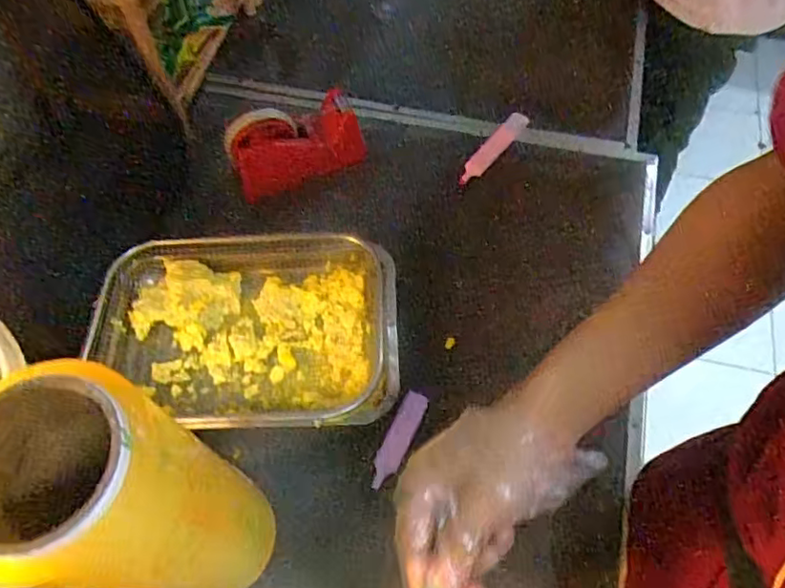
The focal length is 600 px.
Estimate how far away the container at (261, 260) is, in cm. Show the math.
Endpoints: (81, 347), (398, 335)
True span ~ 32.9 cm
Apparent span = sqrt((398 - 81)**2 + (347 - 335)**2) = 317 px
Distance from the camera = focal length * true span / apparent span = 600 * 32.9 / 317 = 62.3 cm
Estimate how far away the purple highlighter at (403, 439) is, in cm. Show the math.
Endpoints: (420, 393), (373, 489)
True span ~ 10.4 cm
Apparent span = sqrt((420 - 373)**2 + (489 - 393)**2) = 107 px
Distance from the camera = focal length * true span / apparent span = 600 * 10.4 / 107 = 58.3 cm
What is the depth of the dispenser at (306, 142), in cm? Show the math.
Endpoints: (231, 163), (358, 119)
True span ~ 16.3 cm
Apparent span = sqrt((358 - 231)**2 + (163 - 119)**2) = 134 px
Distance from the camera = focal length * true span / apparent span = 600 * 16.3 / 134 = 73.0 cm
